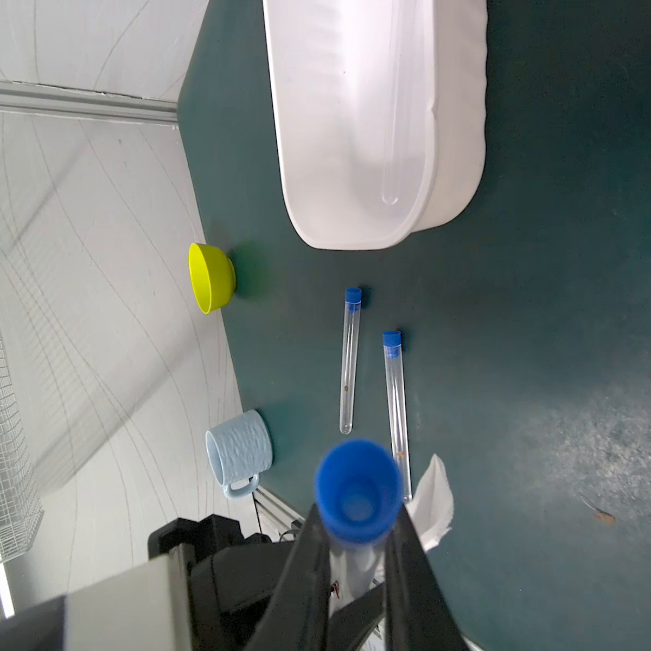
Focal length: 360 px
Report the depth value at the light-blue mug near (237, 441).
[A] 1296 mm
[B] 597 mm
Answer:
B
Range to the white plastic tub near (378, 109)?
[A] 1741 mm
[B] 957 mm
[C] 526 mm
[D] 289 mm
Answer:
D
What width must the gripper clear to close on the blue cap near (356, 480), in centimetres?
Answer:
1.7 cm
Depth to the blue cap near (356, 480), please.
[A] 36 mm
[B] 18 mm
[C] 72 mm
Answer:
C
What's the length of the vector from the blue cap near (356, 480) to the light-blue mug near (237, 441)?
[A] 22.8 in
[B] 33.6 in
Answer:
A
